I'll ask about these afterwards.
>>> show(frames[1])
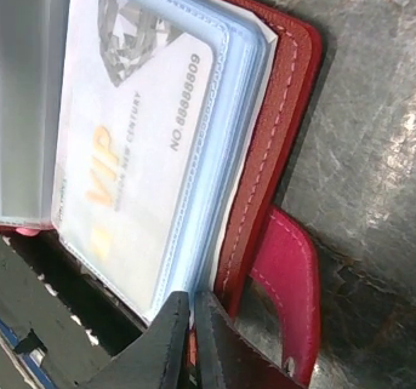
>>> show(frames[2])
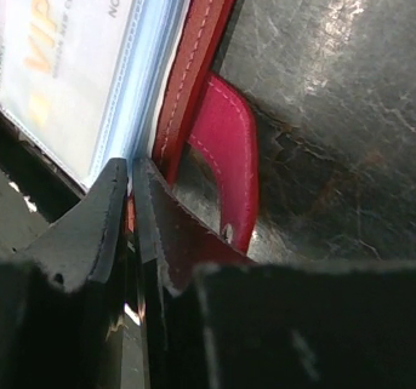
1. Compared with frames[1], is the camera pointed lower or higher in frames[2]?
Lower.
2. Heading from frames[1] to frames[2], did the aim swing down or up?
Down.
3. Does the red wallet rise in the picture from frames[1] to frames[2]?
Yes.
